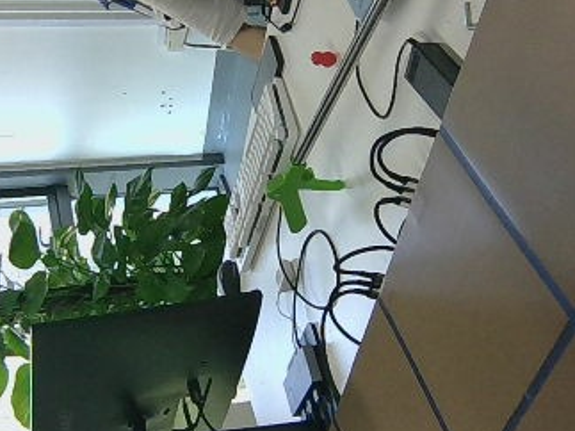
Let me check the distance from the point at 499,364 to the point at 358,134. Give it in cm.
Somewhere around 47.2cm.
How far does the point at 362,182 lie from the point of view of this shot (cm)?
113.1cm from the camera.
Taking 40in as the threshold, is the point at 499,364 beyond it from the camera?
no
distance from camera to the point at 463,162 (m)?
0.758m from the camera.
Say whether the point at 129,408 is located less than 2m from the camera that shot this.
yes
